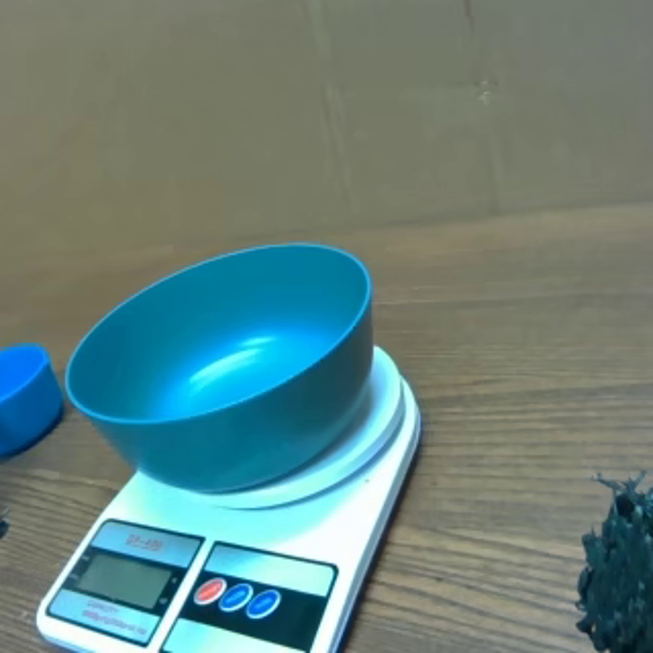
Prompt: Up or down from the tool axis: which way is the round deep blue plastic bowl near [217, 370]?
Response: down

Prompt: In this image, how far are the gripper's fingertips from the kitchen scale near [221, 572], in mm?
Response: roughly 237 mm

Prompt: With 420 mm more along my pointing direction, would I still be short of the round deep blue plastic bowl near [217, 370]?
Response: no

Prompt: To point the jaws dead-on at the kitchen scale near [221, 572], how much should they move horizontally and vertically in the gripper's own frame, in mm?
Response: left by 29 mm, down by 180 mm

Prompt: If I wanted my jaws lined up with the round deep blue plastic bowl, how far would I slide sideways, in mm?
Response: left by 43 mm

